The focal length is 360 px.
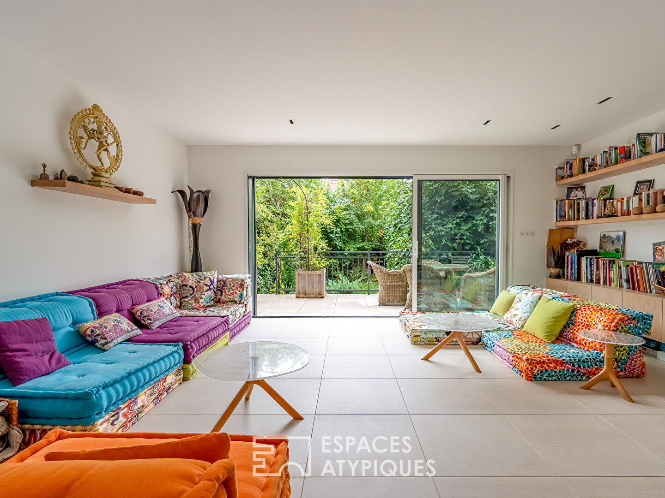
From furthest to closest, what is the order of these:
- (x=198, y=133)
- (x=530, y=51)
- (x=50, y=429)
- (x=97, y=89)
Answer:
(x=198, y=133) > (x=97, y=89) > (x=530, y=51) > (x=50, y=429)

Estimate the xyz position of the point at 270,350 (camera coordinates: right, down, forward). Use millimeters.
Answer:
(-430, 713, 2536)

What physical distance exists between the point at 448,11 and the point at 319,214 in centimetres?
596

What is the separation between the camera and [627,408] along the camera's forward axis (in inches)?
97.1

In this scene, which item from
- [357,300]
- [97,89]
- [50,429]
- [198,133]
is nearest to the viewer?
[50,429]

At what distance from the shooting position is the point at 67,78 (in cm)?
306

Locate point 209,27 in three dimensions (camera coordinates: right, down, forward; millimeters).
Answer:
(-780, -1409, 2306)

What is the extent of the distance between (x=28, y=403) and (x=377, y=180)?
834 centimetres

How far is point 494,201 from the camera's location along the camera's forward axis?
5.22 meters

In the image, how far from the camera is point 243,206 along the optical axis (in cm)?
530

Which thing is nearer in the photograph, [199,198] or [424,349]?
[424,349]

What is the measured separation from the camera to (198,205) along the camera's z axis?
5005 mm

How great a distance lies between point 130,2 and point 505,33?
2.29 m

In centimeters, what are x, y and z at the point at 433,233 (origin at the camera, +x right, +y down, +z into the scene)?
(149, -23, 520)

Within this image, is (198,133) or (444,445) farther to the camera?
(198,133)

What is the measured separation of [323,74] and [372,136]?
1879 mm

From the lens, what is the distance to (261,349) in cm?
257

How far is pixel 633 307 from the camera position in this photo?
3606 millimetres

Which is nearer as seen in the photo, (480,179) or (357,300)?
(480,179)

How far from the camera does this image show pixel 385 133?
4.58 metres

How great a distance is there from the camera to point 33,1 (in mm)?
2073

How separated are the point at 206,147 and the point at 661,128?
220 inches

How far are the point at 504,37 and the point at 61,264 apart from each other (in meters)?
3.75
